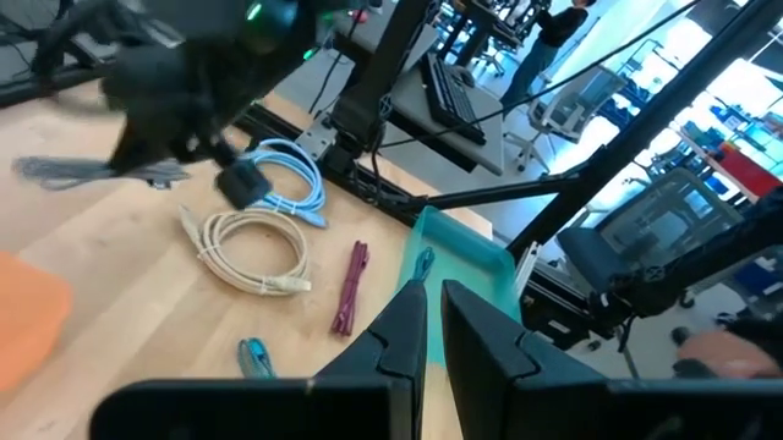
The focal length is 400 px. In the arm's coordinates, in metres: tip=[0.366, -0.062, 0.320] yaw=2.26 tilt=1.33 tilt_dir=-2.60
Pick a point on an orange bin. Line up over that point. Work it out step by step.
Orange bin: pixel (33, 291)
Spot straight below the gripper: below the image
Offset right in the image ~ -0.177 m
Offset up in the image ~ 0.137 m
Image right, in the arm's axes = (cos(yaw), sin(yaw)) = (cos(2.26), sin(2.26)) = (-0.636, 0.772)
Image up, in the arm's axes = (-sin(yaw), cos(yaw)) = (-0.772, -0.636)
Move = offset right * image right + offset up * image up = -0.177 * (-0.636, 0.772) + 0.137 * (-0.772, -0.636) = (0.007, -0.224) m
Target = tip + move = (0.366, -0.062) + (0.007, -0.224) = (0.373, -0.286) m
Distance to move = sqrt(0.007**2 + (-0.224)**2) = 0.224 m
Lined up before moving (within 0.02 m)? 0.224 >= 0.02, so no
